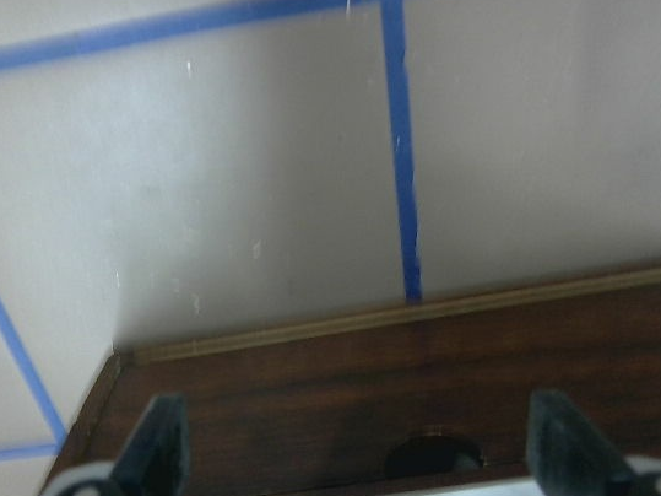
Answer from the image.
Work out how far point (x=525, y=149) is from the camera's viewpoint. 28.3 cm
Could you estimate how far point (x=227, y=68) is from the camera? 26.1 cm
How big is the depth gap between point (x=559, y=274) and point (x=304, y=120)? 4.4 cm
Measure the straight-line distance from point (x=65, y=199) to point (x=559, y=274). 26.7 cm
